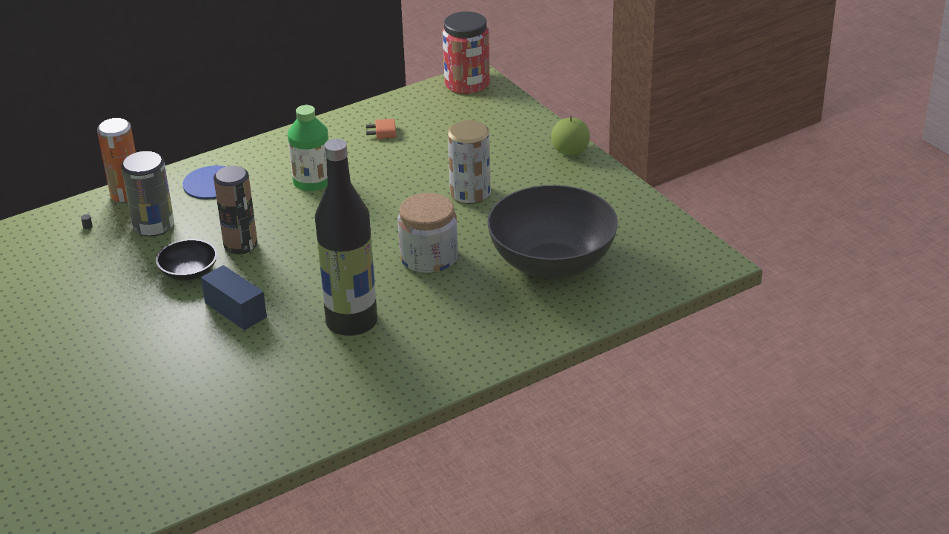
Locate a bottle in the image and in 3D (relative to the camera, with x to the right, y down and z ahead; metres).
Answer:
[308, 150], at (-0.268, -0.188, 2.523)

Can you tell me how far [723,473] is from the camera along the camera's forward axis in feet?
10.514

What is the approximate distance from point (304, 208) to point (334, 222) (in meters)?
0.389

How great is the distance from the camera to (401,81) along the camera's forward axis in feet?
10.674

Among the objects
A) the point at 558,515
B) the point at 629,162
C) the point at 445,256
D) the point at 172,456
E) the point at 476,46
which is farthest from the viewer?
the point at 629,162

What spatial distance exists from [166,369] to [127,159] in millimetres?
394

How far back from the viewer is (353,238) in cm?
216.7

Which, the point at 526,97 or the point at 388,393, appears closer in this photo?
the point at 388,393

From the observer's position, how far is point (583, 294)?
91.74 inches

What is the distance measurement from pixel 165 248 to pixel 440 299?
0.435 m

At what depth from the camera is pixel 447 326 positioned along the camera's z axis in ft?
7.467

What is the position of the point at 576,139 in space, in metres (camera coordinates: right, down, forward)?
(0.169, -0.211, 2.599)

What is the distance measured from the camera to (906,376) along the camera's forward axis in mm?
3433

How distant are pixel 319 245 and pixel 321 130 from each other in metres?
0.383

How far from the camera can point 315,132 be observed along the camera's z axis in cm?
251.9

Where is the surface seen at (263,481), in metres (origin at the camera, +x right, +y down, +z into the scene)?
(-0.273, 0.277, 2.028)

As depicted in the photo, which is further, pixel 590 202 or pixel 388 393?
pixel 590 202

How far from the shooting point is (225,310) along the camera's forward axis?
2.298 metres
